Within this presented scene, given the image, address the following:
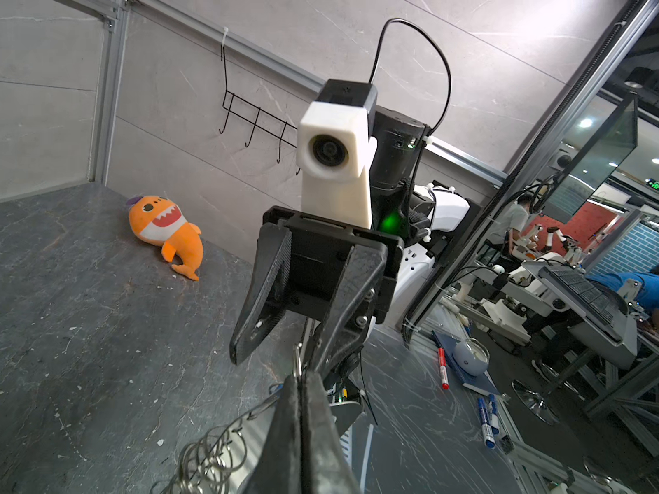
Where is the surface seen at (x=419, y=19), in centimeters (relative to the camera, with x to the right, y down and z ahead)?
(19.1, -45.6, 59.4)

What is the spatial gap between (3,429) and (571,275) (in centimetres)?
98.6

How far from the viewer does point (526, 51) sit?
0.605 meters

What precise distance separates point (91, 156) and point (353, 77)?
0.755 meters

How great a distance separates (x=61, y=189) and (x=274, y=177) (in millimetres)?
541

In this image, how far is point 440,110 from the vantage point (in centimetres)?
65.5

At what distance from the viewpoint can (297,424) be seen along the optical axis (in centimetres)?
7.5

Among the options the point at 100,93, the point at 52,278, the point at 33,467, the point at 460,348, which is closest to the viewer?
the point at 33,467

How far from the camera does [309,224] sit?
0.603 ft

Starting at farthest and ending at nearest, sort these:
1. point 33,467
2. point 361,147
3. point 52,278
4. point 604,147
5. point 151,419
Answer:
point 604,147, point 52,278, point 151,419, point 33,467, point 361,147

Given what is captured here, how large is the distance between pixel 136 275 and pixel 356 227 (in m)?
0.559

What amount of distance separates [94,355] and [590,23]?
1.060 meters

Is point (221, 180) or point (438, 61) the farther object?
point (221, 180)

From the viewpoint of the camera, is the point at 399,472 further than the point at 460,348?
No

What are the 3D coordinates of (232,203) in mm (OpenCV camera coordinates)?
(-288, -121, 785)

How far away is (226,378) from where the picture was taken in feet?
1.563

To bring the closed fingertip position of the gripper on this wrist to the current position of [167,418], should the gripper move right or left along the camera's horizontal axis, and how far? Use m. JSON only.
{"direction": "left", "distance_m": 0.223}

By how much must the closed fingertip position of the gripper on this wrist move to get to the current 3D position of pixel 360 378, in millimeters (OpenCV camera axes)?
(75, 223, 540)

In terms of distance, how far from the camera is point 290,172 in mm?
733

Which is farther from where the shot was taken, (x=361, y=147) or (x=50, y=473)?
(x=50, y=473)

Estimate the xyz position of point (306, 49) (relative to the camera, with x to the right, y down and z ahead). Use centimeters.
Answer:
(-5.5, -43.4, 62.6)

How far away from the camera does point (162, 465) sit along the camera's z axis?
1.132ft

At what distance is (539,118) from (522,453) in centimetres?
69.4

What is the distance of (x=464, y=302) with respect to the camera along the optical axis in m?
1.272

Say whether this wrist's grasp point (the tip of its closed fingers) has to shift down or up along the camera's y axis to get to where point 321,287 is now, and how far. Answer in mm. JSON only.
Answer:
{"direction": "up", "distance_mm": 20}

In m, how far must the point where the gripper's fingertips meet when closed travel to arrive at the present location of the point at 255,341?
0.067

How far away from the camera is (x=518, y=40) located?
598 mm
